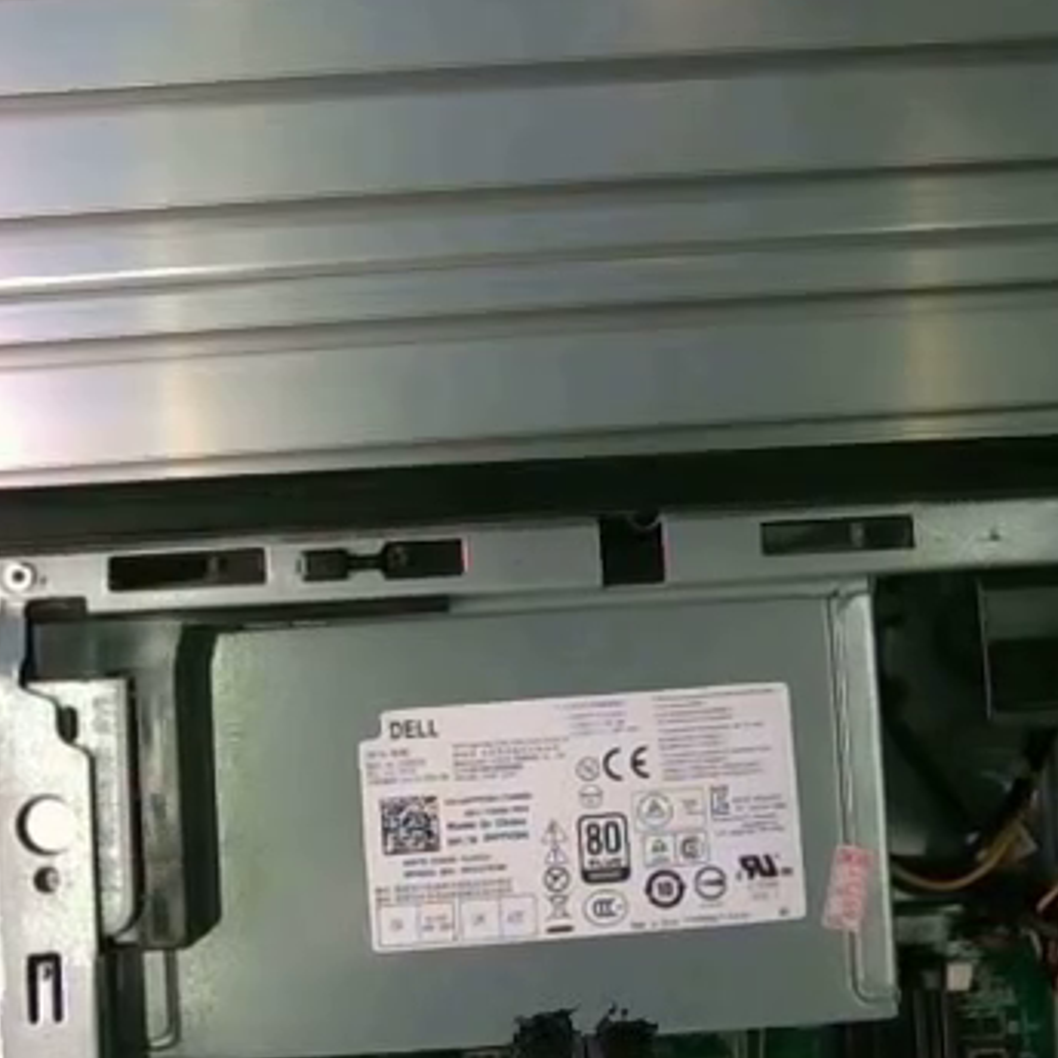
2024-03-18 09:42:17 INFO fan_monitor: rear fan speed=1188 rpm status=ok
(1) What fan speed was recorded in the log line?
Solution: The log line recorded a rear fan speed of 1188 rpm.
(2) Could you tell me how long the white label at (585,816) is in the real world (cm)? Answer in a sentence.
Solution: The estimate for the length of the white label at (585,816) is 7.7 cm.
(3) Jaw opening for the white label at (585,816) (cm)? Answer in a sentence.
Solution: Measured across, the white label at (585,816) comes to 4.2 cm.
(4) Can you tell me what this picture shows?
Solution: It shows the inside of an opened computer with a labelled Dell power supply, some wires and circuit board, below a ridged silvery metal surface.
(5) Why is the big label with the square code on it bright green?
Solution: The label with the square code is actually white, not green.
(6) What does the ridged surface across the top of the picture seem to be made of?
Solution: Metal, possibly aluminium
